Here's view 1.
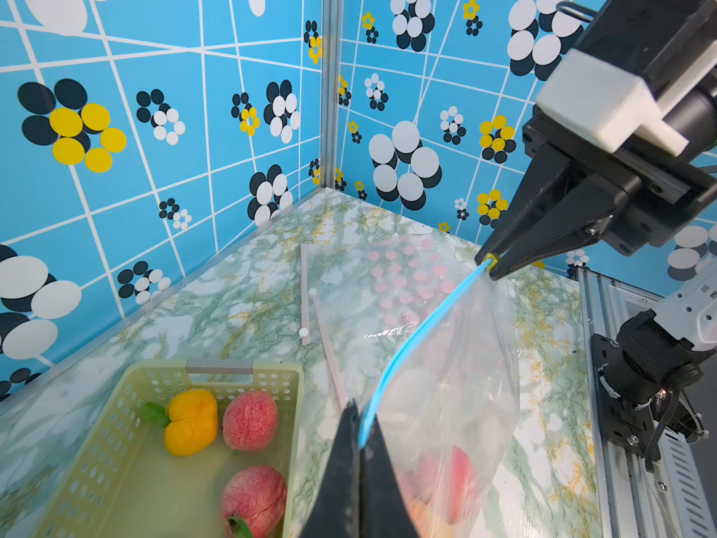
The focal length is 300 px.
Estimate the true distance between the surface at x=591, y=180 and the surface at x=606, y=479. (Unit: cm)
Estimated: 45.3 cm.

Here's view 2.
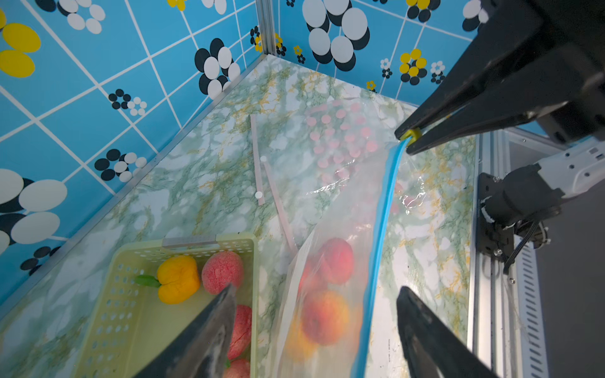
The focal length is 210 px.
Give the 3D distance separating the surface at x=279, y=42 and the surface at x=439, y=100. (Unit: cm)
Around 81.2 cm.

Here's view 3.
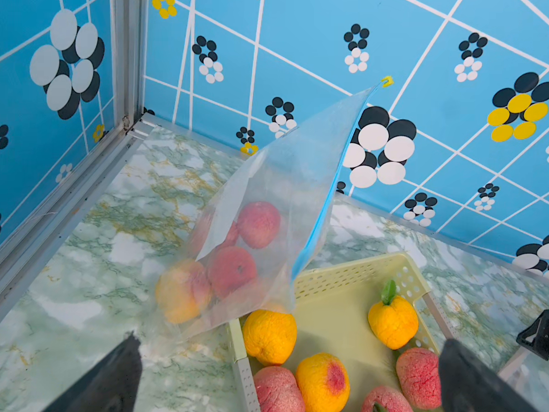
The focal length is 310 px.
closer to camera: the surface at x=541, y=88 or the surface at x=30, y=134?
The surface at x=30, y=134 sits closer.

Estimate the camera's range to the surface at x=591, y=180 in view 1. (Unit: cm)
Approximately 16.3 cm.

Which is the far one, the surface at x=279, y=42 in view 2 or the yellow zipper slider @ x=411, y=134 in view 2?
The surface at x=279, y=42 in view 2, I'd say.

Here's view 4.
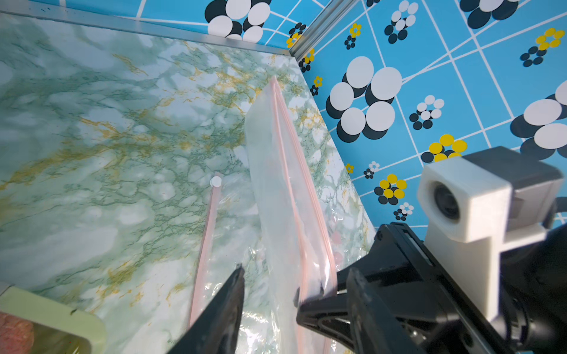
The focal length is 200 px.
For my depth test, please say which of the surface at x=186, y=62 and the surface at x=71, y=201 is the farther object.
I'd go with the surface at x=186, y=62.

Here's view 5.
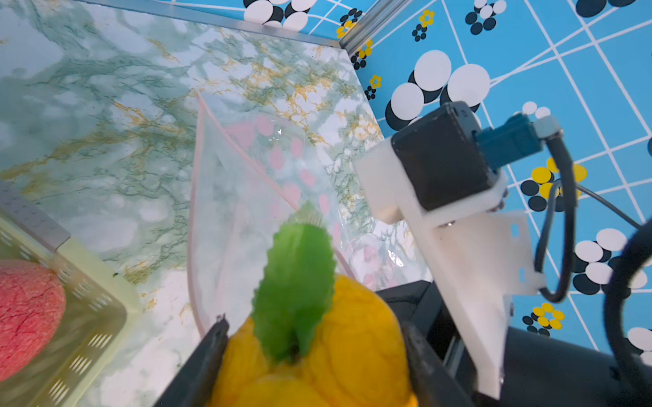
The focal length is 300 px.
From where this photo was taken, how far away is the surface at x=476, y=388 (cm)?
Around 11.8 cm.

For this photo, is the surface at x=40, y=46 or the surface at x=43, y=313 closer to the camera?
The surface at x=43, y=313 is closer to the camera.

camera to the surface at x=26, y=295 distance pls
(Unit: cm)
Roughly 18.1 cm.

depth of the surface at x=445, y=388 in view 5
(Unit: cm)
7.5 cm or so.

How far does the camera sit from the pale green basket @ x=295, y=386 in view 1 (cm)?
About 40.3 cm.

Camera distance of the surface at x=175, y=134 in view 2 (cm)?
Close to 57.3 cm.

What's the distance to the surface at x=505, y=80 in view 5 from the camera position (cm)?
Roughly 56.4 cm.

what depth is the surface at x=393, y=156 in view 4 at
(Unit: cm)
Roughly 58.0 cm.

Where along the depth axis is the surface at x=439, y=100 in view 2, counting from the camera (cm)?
I'd say 12.5 cm.

